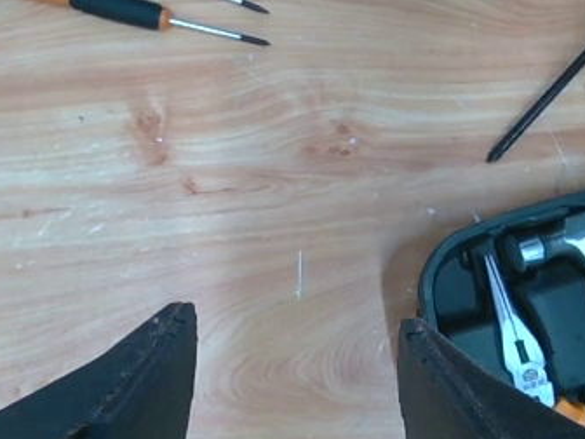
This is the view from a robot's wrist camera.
the case near (444, 274) distance (gripper tips): 183 mm
